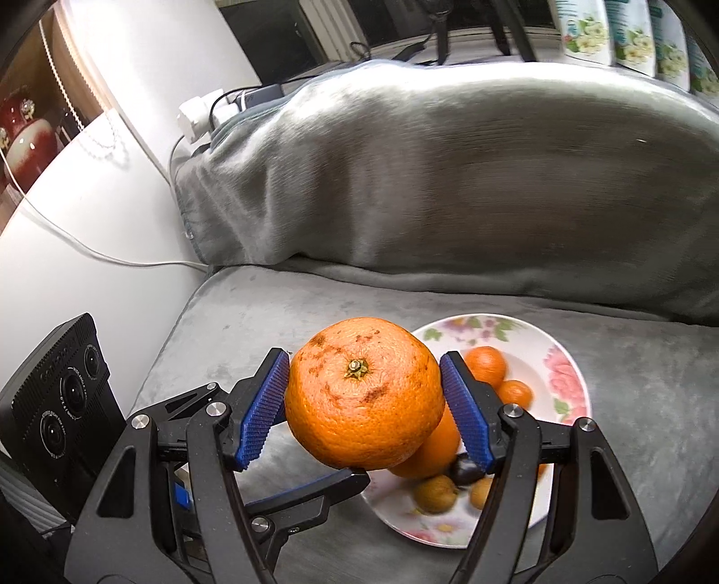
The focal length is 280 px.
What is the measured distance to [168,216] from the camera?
15.78 inches

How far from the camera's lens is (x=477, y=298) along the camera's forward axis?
255 millimetres

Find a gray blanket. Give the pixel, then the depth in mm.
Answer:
(449, 179), 171 mm

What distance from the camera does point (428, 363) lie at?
109 mm

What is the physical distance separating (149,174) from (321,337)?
1.552 ft

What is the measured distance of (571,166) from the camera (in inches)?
4.80

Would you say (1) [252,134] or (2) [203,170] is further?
(2) [203,170]

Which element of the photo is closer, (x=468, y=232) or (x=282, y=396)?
(x=282, y=396)

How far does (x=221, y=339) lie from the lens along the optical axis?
1.162 ft

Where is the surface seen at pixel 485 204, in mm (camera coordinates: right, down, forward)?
(87, -56, 175)

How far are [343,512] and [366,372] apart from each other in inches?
6.60

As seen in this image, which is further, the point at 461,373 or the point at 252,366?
the point at 252,366

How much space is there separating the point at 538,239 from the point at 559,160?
0.07m

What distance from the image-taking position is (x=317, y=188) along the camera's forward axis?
0.776 ft

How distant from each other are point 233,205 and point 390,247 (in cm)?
21.4

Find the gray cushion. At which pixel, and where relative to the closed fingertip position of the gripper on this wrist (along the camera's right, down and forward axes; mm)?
(269, 310), offset (-122, -1, 222)

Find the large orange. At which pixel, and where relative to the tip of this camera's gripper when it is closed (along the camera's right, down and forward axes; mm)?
[364, 409], offset (0, 9, -37)

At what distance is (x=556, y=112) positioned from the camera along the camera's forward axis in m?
0.10

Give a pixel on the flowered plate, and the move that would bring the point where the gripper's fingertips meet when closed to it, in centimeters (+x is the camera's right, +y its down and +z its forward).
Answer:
(532, 343), offset (12.9, 0.9, 4.9)

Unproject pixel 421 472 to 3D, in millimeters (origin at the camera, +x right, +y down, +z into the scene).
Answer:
(37, 118, 140)

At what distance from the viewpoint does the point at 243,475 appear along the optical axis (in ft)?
0.70

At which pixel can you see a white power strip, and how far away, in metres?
[197, 117], 0.242 metres
